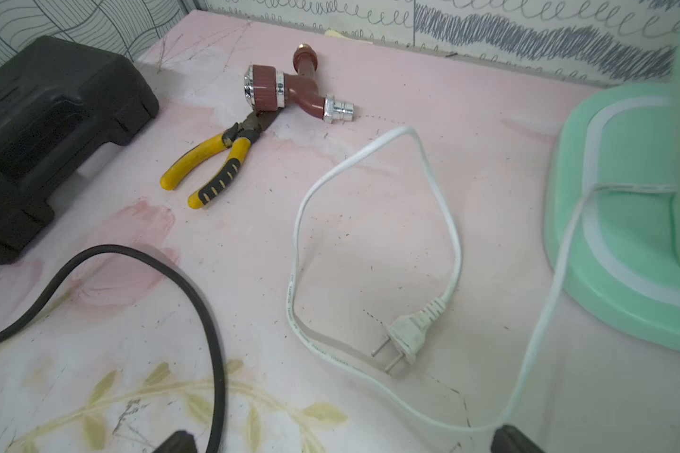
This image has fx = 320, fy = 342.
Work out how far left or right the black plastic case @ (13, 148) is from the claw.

Left 12.5 inches

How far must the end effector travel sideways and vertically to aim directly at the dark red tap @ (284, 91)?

Left 2.3 inches; up 3.5 inches

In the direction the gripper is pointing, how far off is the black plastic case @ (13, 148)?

Roughly 10.1 inches

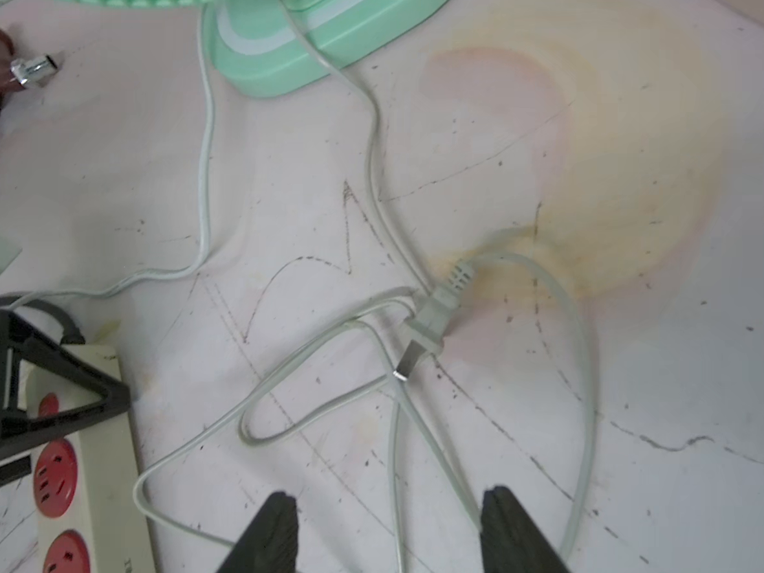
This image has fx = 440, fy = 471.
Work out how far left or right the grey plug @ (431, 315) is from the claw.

Right 0.8 inches

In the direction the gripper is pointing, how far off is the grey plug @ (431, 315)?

Roughly 4.0 inches

